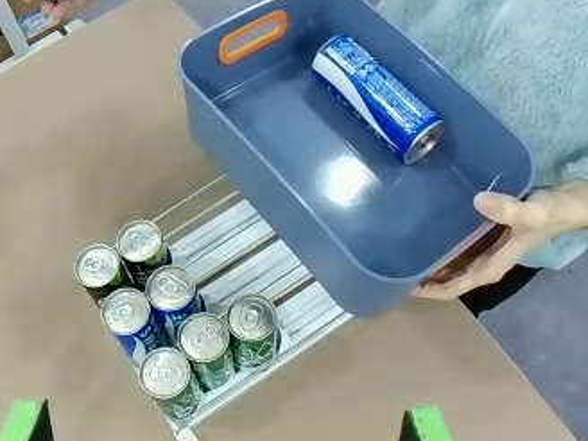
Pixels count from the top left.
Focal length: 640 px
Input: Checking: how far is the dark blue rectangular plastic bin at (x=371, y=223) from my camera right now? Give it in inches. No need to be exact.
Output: Estimated at 22in.
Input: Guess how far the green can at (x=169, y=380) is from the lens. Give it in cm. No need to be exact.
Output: Around 62cm.
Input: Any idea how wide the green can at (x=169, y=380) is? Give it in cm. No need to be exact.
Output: Around 5cm, I'd say.
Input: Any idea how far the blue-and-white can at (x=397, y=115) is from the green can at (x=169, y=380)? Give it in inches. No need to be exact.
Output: Somewhere around 13in.
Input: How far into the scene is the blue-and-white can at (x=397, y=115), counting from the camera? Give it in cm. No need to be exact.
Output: I'd say 55cm.
